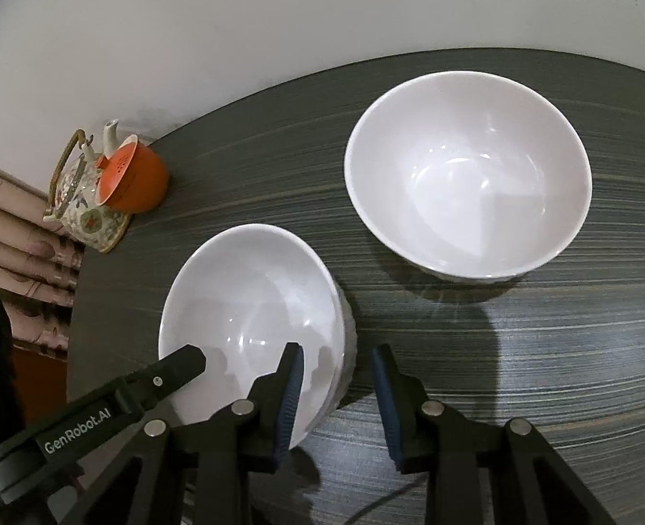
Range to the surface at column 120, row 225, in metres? It's about 0.343 m away.
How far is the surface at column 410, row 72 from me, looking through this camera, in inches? Depth: 9.1 in.
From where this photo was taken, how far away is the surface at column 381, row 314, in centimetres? That's 17.3 cm.
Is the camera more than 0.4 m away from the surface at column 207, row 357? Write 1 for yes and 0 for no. 0
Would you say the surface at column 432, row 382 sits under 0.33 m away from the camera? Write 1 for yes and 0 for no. 1
